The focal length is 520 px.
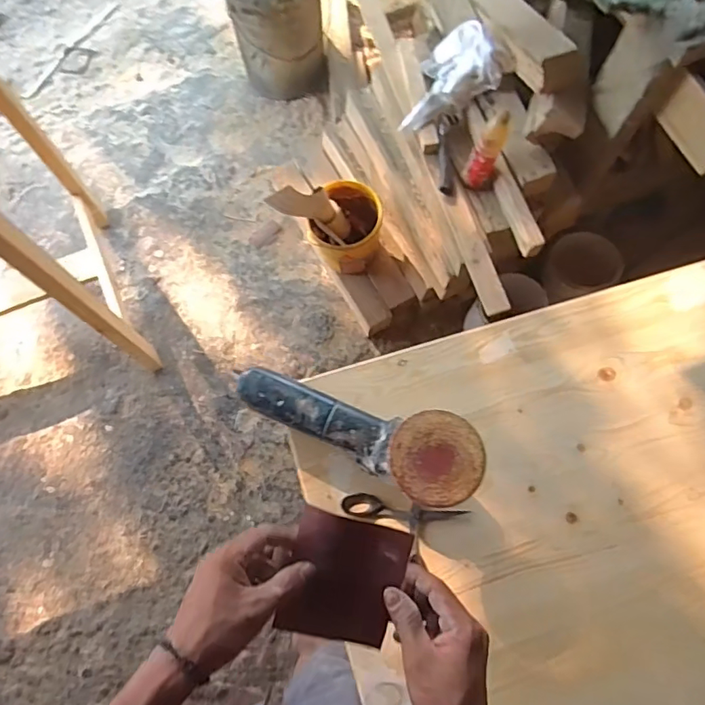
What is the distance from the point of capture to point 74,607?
1.27 meters

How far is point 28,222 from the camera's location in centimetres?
159.6

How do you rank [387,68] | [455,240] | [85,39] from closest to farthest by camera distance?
[455,240] → [387,68] → [85,39]

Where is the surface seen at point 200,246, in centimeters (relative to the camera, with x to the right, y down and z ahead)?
(-46.2, -32.3, 159.0)

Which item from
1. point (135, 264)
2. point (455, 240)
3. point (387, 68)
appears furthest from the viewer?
point (135, 264)

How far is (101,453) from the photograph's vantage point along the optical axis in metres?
1.39

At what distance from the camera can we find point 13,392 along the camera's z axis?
1439mm

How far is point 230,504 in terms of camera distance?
1.35m

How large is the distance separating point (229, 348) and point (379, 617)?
3.615 ft

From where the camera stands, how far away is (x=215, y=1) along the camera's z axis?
201.3 cm

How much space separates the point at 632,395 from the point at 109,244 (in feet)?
4.75

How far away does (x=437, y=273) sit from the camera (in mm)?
1283

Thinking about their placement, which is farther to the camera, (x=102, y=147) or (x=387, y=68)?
(x=102, y=147)

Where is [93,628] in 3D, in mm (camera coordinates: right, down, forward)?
(-628, 669, 1264)

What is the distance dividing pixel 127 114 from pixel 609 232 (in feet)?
5.29

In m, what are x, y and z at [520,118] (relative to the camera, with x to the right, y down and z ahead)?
(0.375, -0.523, 1.165)

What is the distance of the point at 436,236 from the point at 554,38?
45.6cm

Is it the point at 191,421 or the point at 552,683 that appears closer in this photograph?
the point at 552,683

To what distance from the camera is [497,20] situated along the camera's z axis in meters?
1.19

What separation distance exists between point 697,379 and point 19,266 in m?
1.05

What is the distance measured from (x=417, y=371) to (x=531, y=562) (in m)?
0.26

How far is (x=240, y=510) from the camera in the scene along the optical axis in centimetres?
134.4

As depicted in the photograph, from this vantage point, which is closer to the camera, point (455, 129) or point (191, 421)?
point (455, 129)
